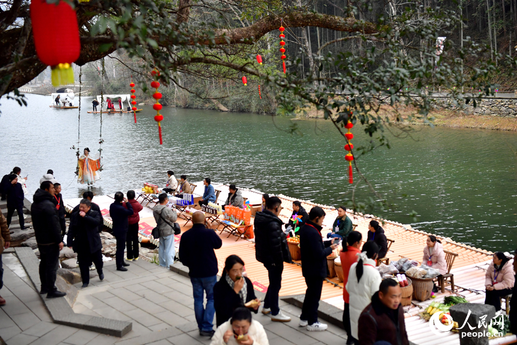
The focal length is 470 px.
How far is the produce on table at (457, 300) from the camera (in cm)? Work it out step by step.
Endpoints: (443, 303), (465, 298)
Actual span ≈ 35.4 cm
Apparent span = √((465 - 443)² + (303 - 298)²) = 23 px
Distance = focal length · actual span / apparent span = 470 · 35.4 / 23 = 723.4 cm
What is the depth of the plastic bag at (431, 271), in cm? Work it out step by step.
Endpoints: (419, 267), (440, 274)
Actual span ≈ 37.6 cm
Apparent span = √((440 - 419)² + (274 - 267)²) = 22 px
Distance = focal length · actual span / apparent span = 470 · 37.6 / 22 = 803.3 cm
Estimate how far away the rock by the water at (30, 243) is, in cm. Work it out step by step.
Endpoints: (20, 244), (37, 244)
Actual span ≈ 36.2 cm
Apparent span = 37 - 20 = 17 px
Distance = focal length · actual span / apparent span = 470 · 36.2 / 17 = 1000.8 cm
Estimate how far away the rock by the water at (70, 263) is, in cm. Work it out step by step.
Endpoints: (60, 264), (77, 260)
Actual span ≈ 31.9 cm
Apparent span = √((77 - 60)² + (264 - 260)²) = 17 px
Distance = focal length · actual span / apparent span = 470 · 31.9 / 17 = 881.9 cm
